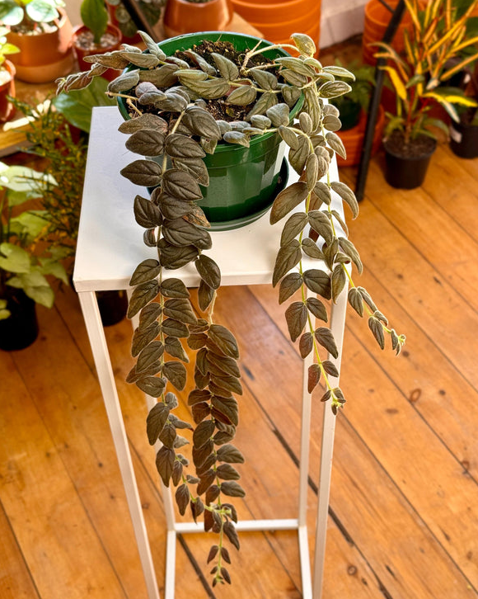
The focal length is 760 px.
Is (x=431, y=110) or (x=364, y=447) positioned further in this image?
(x=431, y=110)

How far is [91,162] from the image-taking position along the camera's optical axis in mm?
1022

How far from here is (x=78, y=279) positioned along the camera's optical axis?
2.96ft

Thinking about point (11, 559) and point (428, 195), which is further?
point (428, 195)

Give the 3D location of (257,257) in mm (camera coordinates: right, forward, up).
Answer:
(23, 923, 52)

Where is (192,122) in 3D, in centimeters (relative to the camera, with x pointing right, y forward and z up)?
(-5, 80, 19)

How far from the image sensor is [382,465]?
5.77 ft

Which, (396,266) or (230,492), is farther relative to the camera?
(396,266)

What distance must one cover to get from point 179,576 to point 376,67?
1.53 meters

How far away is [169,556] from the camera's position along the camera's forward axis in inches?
63.5

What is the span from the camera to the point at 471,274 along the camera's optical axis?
2103mm

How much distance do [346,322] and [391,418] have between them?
29 centimetres

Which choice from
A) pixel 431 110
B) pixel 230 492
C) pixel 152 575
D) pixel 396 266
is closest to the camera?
pixel 230 492

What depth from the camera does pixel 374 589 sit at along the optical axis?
1.58m

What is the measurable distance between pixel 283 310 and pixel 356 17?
1.31 m

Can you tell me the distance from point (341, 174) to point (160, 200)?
5.25 feet

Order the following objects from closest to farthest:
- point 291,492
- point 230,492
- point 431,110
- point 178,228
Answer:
point 178,228
point 230,492
point 291,492
point 431,110

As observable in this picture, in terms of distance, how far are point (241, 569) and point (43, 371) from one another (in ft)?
2.34

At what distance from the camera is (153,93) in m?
0.81

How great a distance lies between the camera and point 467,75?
7.51 feet

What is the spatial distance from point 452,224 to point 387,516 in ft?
3.06

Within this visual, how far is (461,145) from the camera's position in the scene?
2.37 m

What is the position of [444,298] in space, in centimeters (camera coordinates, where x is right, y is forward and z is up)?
(56, 205, 0)
